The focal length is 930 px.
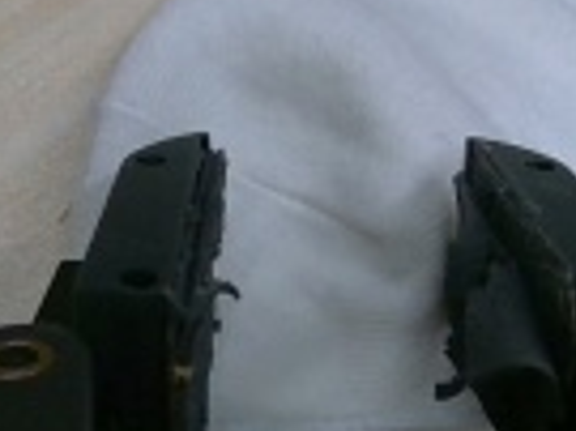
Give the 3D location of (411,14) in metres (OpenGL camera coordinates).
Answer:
(0.016, 0.027, -0.123)

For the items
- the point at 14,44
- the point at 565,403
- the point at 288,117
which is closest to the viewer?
the point at 565,403

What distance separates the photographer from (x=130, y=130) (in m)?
0.10

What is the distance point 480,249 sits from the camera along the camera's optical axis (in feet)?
0.30

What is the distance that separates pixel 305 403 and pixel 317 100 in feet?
0.11

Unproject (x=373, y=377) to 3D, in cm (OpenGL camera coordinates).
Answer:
(0.9, -1.6, -9.4)

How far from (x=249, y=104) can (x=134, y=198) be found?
0.03 metres

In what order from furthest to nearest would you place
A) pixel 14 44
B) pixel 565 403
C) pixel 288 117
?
1. pixel 14 44
2. pixel 288 117
3. pixel 565 403

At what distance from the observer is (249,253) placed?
9.9 cm

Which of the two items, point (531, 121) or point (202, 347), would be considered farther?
point (531, 121)

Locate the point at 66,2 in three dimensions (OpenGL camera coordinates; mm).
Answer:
(-32, 31, -130)

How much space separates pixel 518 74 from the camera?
126 millimetres

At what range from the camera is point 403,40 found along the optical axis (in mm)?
118

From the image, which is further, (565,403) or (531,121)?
(531,121)

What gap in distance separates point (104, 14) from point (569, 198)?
75 millimetres

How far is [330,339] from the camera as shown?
0.10m

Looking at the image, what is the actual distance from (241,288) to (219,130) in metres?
0.02

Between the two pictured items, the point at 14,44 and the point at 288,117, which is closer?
the point at 288,117

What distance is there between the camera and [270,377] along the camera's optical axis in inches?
3.70

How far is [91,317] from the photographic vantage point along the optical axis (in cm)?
7.1

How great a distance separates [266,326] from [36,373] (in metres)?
0.03

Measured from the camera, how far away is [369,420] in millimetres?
92
